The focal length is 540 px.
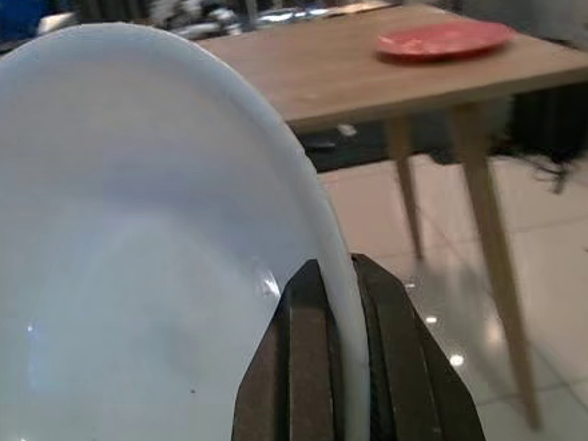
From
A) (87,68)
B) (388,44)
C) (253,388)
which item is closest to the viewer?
(253,388)

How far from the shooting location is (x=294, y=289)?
0.269ft

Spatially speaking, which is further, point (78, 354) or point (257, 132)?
point (78, 354)

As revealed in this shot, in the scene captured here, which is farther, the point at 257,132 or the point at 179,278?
the point at 179,278

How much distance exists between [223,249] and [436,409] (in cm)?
6.9

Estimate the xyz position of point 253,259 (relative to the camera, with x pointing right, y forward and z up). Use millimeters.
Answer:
(-9, 120, -9)

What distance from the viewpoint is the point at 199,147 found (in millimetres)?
115

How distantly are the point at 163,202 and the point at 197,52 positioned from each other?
2.08 inches

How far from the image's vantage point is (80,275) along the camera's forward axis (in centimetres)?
14.6

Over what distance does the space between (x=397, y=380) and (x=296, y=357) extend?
13mm

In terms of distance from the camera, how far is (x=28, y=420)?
0.142 metres

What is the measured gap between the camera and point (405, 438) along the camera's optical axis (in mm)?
64

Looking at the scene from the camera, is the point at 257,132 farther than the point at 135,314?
No

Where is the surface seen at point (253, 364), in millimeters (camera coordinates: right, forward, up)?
(-6, 76, -20)

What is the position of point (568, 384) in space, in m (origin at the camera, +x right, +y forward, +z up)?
(0.516, 1.041, -0.307)

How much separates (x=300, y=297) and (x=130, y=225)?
0.244 feet

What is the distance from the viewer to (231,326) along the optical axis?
12.5 cm

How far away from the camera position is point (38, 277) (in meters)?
0.148

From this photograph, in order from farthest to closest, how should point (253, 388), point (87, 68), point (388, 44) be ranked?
point (388, 44)
point (87, 68)
point (253, 388)

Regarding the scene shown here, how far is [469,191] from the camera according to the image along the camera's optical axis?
823mm

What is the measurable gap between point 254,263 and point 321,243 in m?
0.042

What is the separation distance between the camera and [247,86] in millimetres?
86

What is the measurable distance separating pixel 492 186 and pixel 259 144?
0.780m
